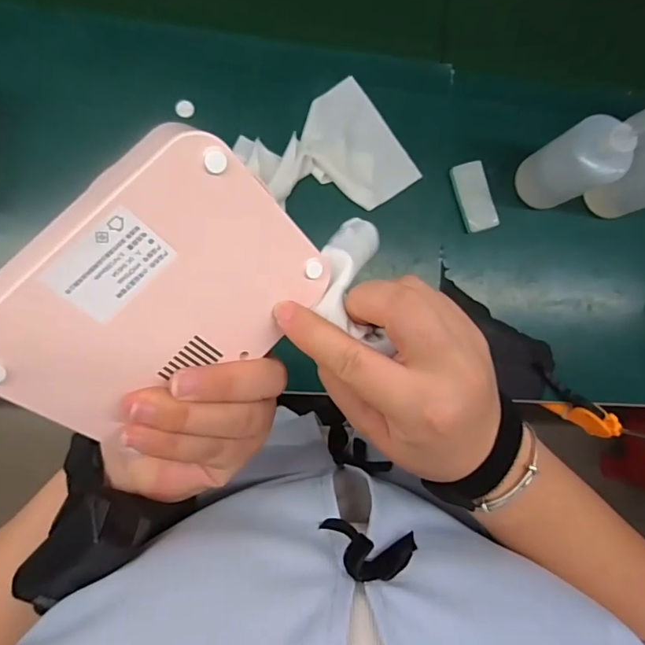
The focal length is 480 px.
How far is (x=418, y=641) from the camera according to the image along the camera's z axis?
206mm

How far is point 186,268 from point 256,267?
30 mm

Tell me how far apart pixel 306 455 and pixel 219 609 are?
13.1cm

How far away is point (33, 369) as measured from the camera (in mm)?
196

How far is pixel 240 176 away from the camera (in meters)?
0.196

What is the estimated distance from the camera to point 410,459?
229 millimetres

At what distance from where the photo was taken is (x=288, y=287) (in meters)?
0.229

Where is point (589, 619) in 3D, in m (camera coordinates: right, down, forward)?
(0.132, 0.147, 0.230)

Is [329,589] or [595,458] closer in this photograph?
[329,589]

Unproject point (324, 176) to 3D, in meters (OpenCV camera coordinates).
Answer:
(0.003, -0.185, 0.599)

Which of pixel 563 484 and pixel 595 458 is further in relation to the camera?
pixel 595 458

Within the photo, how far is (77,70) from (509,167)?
1.918ft

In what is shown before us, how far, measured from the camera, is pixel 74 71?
64.6cm

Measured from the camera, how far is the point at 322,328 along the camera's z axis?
0.217 m

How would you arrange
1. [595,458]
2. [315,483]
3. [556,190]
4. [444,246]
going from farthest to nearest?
1. [595,458]
2. [444,246]
3. [556,190]
4. [315,483]

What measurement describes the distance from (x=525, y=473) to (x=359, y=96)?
50.6 cm

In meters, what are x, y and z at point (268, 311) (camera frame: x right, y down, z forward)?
(-0.025, -0.006, 0.230)

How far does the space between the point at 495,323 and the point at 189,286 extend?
1.669 feet

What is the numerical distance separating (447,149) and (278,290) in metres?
0.485

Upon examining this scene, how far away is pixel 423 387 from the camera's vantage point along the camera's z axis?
0.674 ft

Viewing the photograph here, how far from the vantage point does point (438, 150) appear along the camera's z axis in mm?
616

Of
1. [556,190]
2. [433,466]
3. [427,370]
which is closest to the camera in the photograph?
[427,370]

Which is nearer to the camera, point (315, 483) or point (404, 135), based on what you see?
point (315, 483)
